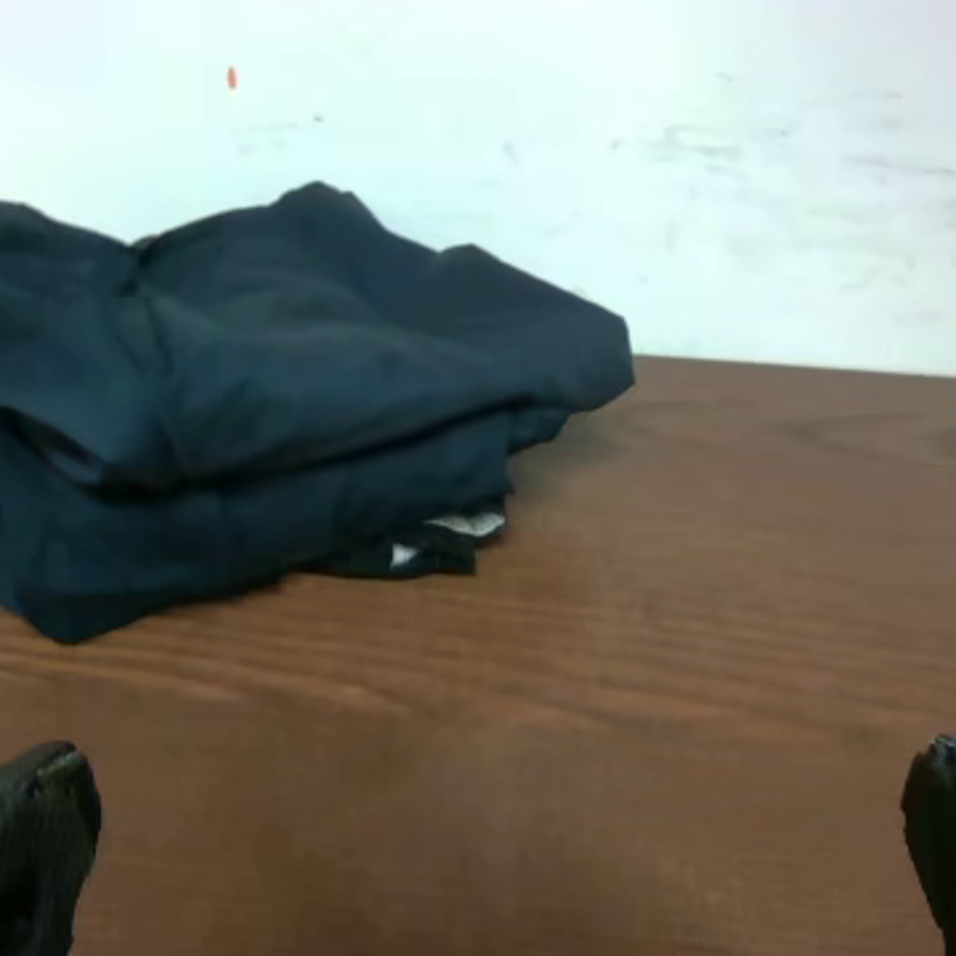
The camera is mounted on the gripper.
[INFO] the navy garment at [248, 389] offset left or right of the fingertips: Left 8.7 centimetres.
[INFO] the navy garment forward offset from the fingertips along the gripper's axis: 20.7 centimetres.
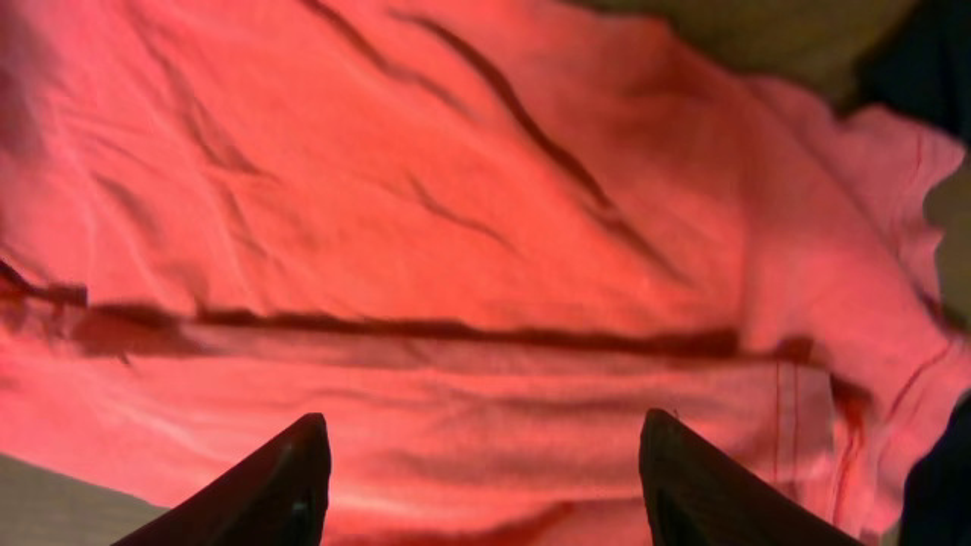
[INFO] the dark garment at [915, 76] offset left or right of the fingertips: Right 16.7 centimetres.
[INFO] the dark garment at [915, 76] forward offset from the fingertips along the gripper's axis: 13.2 centimetres.
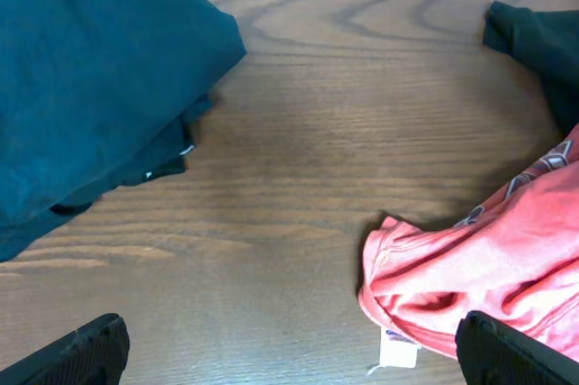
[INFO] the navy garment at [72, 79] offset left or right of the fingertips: Left 16.9 centimetres.
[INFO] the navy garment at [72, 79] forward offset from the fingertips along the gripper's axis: 21.8 centimetres.
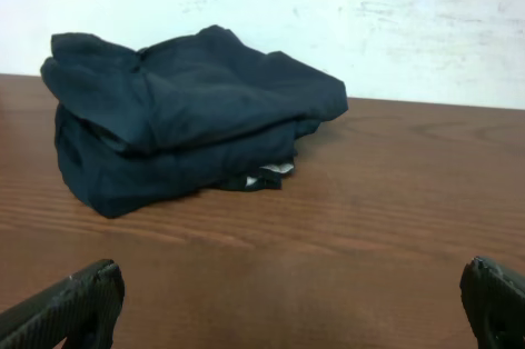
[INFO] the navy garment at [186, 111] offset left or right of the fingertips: Left 8.7 centimetres.
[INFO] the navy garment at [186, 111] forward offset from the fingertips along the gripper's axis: 20.7 centimetres.
